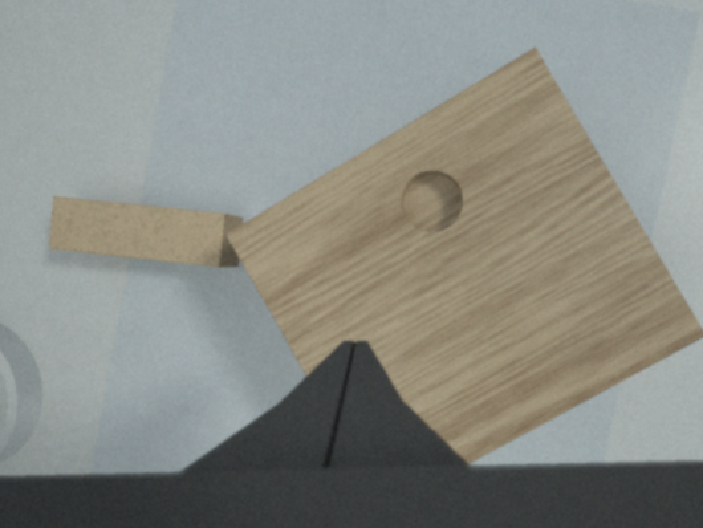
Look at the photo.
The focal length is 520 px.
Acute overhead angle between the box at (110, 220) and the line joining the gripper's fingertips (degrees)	7°
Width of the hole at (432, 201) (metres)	0.025 m
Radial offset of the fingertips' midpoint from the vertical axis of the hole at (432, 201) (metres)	0.059 m
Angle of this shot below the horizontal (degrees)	80°
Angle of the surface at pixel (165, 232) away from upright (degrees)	90°
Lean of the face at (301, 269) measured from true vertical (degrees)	90°
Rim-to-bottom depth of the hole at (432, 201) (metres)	0.011 m
